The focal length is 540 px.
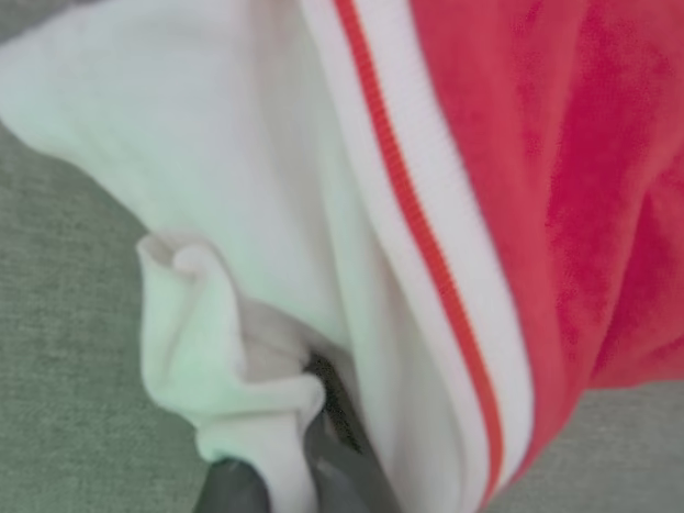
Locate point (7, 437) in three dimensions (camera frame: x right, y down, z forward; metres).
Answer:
(-0.060, 0.032, 0.089)

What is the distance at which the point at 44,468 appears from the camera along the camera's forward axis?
93 millimetres

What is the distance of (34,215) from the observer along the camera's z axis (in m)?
0.082

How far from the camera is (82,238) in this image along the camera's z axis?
3.40 inches

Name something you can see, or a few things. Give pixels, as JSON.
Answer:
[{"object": "bunched white sleeve", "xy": [210, 241]}]

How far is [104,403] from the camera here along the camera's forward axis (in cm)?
9.5

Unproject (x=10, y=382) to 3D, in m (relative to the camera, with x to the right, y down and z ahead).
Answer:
(-0.057, 0.022, 0.087)

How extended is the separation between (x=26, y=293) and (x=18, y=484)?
38mm

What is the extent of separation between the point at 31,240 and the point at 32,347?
1.9cm

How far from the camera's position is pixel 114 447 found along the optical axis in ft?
0.320

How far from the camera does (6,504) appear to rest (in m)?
0.092

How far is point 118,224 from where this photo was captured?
0.288 ft

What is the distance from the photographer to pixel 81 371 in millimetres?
92
